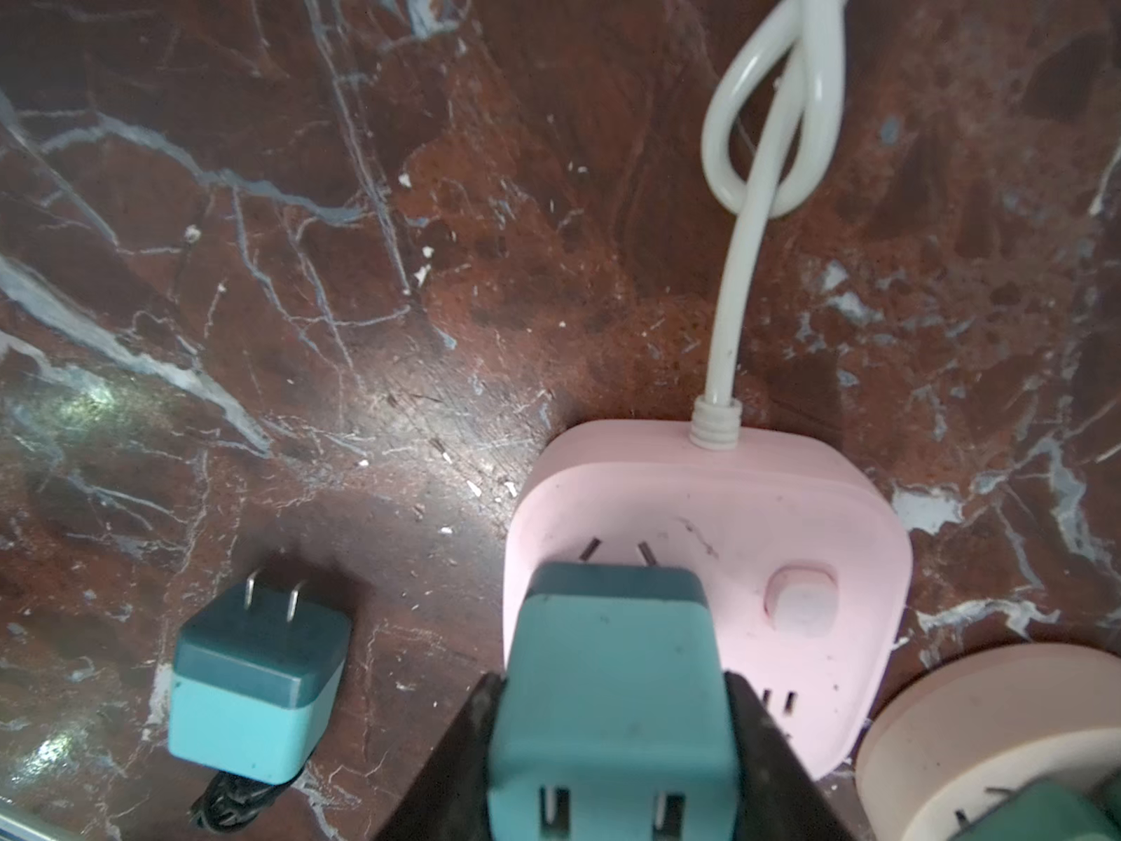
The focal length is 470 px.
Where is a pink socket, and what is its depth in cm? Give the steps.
Position in the image: (715, 503)
Edges: (521, 495), (896, 634)
Size in the image = √((896 - 521)² + (634 - 495)²) = 400 px
Real size ≈ 9.7 cm
Distance from the camera = focal length · real size / size in the image = 470 · 9.7 / 400 = 11.4 cm
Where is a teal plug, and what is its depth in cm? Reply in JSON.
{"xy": [607, 691], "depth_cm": 8.1}
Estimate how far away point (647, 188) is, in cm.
11.2
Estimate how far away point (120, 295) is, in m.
0.127
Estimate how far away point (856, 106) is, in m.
0.105
